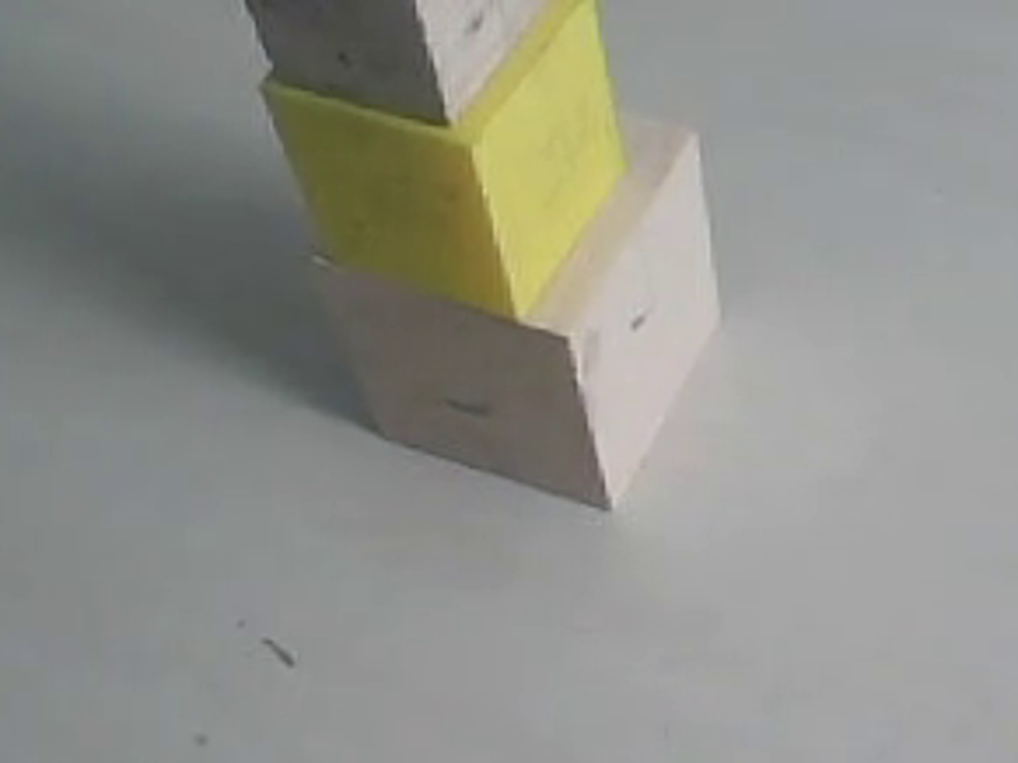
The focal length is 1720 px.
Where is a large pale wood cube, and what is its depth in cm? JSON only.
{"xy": [554, 400], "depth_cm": 47.4}
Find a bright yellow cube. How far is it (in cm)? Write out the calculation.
Location: (467, 208)
Opposite edges: (317, 222), (616, 124)
Apparent span = √((616 − 317)² + (222 − 124)²) = 315 px
Physical span ≈ 8.2 cm
Distance from the camera = focal length × physical span / apparent span = 1720 × 8.2 / 315 = 44.8 cm
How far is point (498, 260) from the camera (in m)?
0.430
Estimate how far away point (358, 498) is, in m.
0.524
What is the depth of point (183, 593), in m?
0.512
